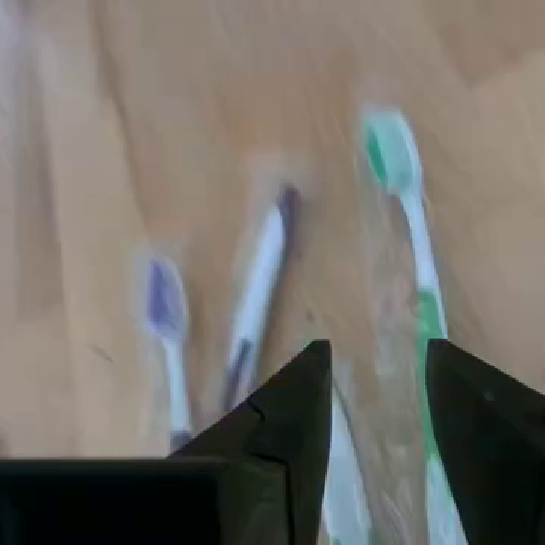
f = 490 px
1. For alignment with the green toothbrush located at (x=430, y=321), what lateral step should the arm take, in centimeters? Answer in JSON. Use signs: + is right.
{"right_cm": 2.1}
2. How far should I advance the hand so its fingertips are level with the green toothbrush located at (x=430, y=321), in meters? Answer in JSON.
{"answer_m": 0.044}
